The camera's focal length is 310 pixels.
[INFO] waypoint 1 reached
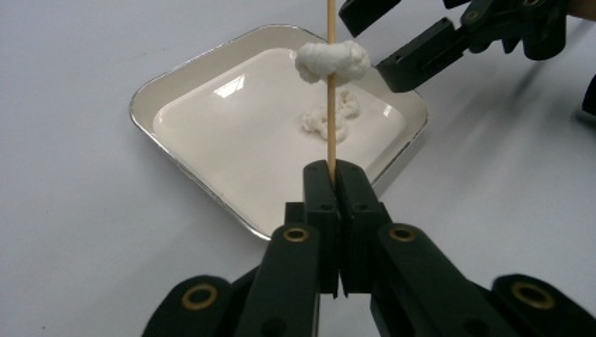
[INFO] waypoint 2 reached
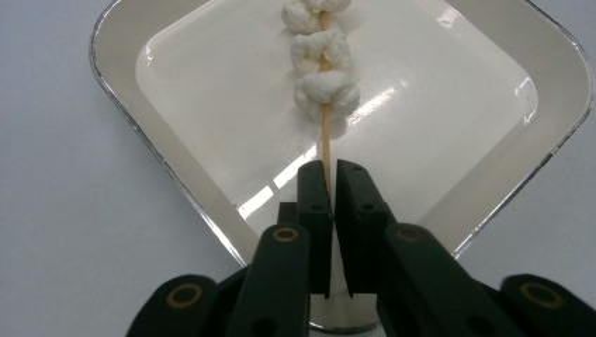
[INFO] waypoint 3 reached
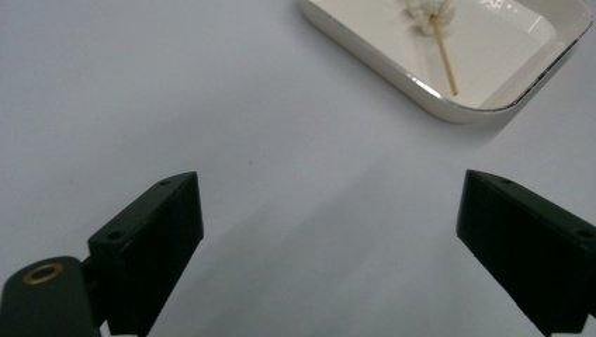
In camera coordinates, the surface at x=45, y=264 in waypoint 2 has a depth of 11 cm.
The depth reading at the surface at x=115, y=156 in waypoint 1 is 18 cm.
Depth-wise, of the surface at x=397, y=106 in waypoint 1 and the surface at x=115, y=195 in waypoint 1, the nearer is the surface at x=115, y=195 in waypoint 1.
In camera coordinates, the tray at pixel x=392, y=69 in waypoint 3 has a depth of 16 cm.
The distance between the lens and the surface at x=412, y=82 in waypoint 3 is 15 cm.
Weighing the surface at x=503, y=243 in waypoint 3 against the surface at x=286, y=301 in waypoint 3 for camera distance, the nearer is the surface at x=503, y=243 in waypoint 3.
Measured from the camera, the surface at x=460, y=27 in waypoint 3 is 20 cm away.
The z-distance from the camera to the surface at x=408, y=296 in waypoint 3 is 12 cm.
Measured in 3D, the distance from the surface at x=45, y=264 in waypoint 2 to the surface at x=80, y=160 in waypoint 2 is 4 cm.
